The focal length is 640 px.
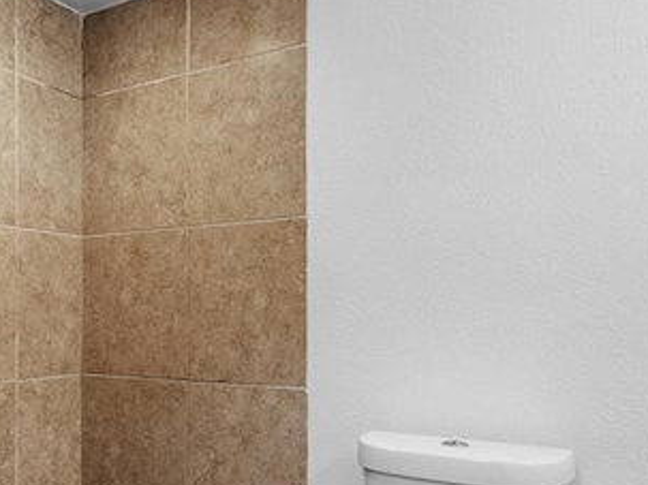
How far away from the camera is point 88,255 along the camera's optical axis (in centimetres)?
176

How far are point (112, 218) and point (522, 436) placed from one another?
1.18 meters

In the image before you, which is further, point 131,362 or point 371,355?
point 131,362

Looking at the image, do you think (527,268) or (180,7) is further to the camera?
(180,7)

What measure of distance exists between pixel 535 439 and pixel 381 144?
69 centimetres

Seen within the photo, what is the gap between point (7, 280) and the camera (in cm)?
154

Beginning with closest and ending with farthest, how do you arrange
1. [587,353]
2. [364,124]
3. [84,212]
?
1. [587,353]
2. [364,124]
3. [84,212]

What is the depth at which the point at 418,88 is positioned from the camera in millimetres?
1427

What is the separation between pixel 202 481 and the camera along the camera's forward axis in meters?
1.51

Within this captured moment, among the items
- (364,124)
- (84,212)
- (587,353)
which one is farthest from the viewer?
(84,212)

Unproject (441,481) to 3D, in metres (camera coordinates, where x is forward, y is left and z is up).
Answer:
(1.13, -0.21, -0.43)

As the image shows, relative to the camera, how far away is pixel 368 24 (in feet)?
4.88

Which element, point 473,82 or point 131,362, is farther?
point 131,362

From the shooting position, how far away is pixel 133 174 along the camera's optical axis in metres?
1.71

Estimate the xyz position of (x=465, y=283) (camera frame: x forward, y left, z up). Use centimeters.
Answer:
(133, -28, -9)

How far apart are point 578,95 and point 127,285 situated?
45.2 inches

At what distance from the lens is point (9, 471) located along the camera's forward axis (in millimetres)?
1488

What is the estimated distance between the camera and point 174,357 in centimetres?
159

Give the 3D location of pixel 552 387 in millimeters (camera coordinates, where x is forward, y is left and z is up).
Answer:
(1237, -434, -283)

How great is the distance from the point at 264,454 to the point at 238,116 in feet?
2.69

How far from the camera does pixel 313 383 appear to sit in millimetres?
1438

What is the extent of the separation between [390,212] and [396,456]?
0.53 metres

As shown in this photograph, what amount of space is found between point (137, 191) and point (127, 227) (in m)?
0.10
